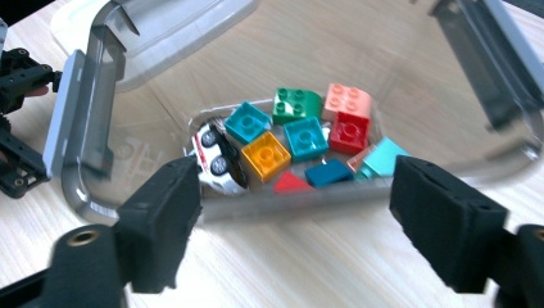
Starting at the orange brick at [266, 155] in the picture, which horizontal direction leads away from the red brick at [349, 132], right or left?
left

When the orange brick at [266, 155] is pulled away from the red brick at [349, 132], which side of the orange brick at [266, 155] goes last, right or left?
right

